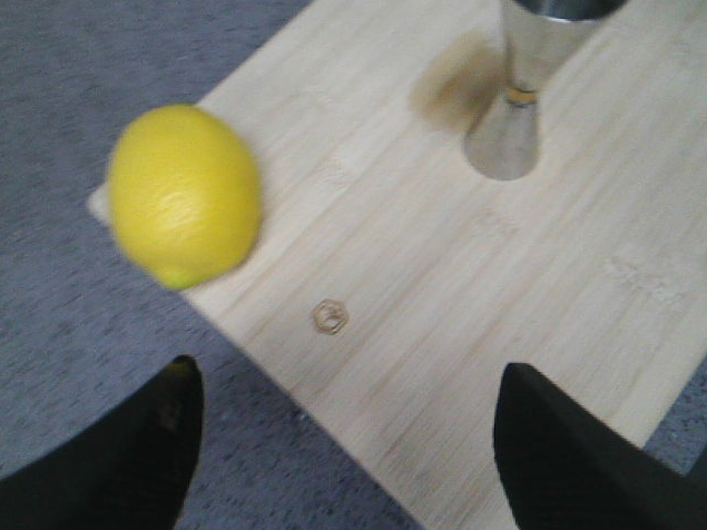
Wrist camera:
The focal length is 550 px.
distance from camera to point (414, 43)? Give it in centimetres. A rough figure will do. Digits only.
32
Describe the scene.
A pale wooden board lies on a speckled dark grey surface, with a lemon resting at one corner. A shiny metal object with a narrow waist, like a jigger, stands on the board. Two black gripper fingers reach in from the bottom of the view.
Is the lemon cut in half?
No, the lemon looks whole.
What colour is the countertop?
The countertop is dark grey with lighter speckles.
